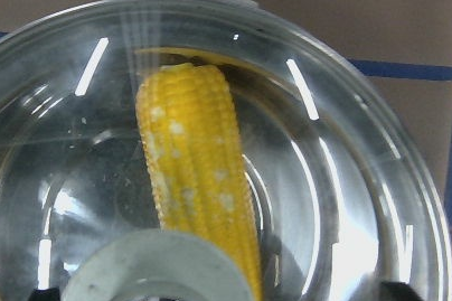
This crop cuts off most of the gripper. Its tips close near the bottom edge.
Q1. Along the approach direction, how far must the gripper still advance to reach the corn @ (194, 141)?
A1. ~8.8 cm.

